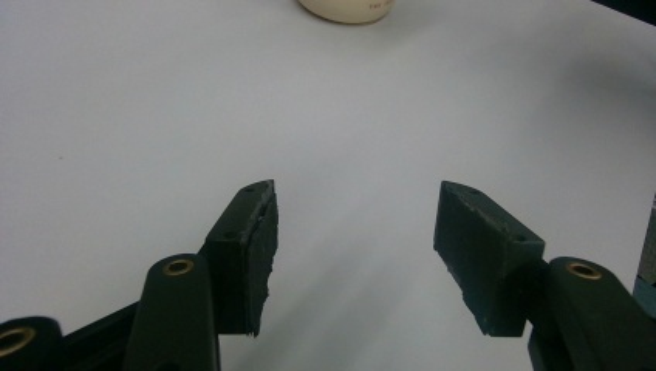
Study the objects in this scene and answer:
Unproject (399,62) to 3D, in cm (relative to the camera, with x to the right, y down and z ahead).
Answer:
(6.2, -10.7, 29.2)

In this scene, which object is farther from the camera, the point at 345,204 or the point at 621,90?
the point at 621,90

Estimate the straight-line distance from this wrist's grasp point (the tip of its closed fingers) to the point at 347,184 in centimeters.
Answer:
10.0

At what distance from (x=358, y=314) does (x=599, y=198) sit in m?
0.194

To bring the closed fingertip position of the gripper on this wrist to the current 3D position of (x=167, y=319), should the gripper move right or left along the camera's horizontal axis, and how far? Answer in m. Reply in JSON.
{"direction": "left", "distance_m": 0.036}

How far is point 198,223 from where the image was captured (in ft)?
0.611

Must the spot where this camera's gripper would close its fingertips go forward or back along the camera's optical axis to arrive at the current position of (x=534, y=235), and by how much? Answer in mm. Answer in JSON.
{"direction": "back", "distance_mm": 42}

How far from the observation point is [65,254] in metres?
0.168

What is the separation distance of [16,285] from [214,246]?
0.155 meters

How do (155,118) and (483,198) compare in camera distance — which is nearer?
(483,198)

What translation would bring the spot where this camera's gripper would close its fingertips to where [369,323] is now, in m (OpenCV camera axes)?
(0.011, 0.062, 0.054)

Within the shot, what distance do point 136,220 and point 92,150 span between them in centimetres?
6.1

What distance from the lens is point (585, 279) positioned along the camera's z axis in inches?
2.52

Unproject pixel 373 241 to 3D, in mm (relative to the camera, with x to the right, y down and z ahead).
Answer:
(26, 32, 193)

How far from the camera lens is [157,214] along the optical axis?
0.186 m

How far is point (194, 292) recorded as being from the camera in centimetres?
6.1

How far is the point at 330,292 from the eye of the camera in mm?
174

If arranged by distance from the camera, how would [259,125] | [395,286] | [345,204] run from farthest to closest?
[259,125] → [345,204] → [395,286]

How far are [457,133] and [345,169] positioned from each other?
0.095 meters

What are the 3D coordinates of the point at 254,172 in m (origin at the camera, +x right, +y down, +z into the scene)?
(-0.046, -0.008, 0.210)

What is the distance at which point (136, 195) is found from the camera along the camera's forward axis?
19.1 cm

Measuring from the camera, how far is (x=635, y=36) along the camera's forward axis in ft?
1.217

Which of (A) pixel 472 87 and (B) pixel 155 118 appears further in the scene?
(A) pixel 472 87

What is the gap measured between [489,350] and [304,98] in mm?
198

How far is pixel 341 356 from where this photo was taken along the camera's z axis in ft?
0.519

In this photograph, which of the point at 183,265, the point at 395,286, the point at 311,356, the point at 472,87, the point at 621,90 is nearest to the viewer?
the point at 183,265

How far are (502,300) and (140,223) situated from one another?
17.8 cm
